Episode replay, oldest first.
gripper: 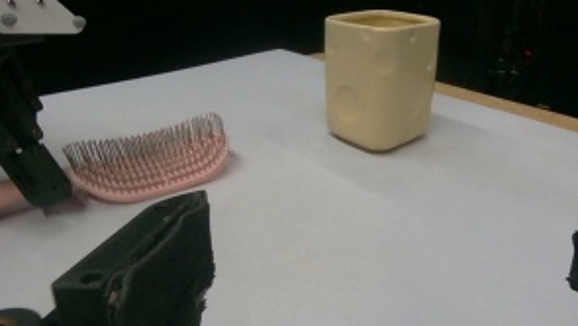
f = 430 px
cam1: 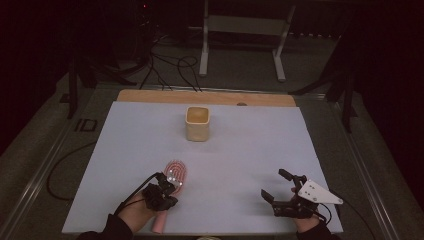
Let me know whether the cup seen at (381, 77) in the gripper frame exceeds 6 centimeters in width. Yes
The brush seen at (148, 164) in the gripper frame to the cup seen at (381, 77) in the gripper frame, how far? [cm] 19.9 centimeters
